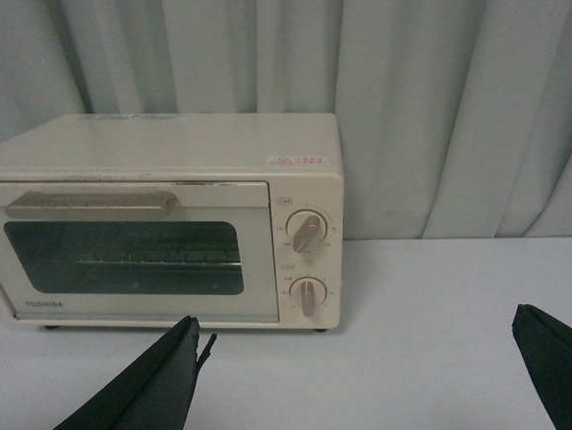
The gripper needs to line up with the oven seen at <171, 217>; what side-to-side move does that take? Use a full sentence.
In the left-right direction, the oven seen at <171, 217> is displaced from the claw by 132 mm to the left.
Would the oven seen at <171, 217> remain out ahead of the end effector after it moves 100 mm forward? Return a boolean.
True
